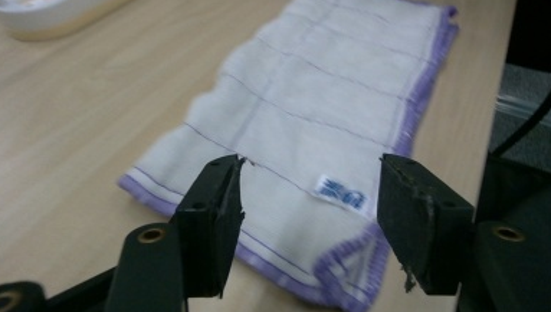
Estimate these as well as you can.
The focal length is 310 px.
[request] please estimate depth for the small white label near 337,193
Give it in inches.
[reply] Looks like 6.4 in.
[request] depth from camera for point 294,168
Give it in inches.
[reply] It's 6.9 in away.
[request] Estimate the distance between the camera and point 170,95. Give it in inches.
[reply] It's 8.4 in away.
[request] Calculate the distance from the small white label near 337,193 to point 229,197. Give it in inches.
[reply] 3.5 in
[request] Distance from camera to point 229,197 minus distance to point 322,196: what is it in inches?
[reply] Approximately -3.0 in.
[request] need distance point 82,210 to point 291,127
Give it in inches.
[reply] I'd say 4.8 in.
